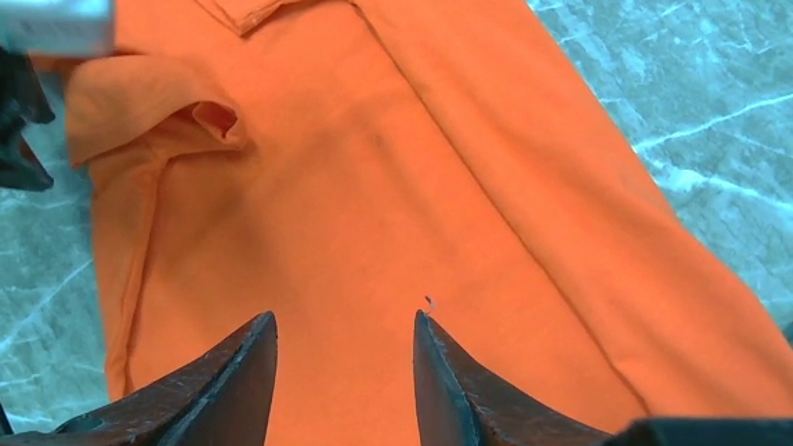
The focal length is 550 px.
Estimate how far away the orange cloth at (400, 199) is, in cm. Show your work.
Real size ≈ 32.8 cm
Edges: (108, 350), (595, 99)
Size in pixels = √((595 - 108)² + (350 - 99)²) = 548 px
Distance = focal length × real size / size in pixels = 550 × 32.8 / 548 = 32.9 cm
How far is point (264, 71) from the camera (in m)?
0.35
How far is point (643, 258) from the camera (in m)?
0.31
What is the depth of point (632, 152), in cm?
31.1
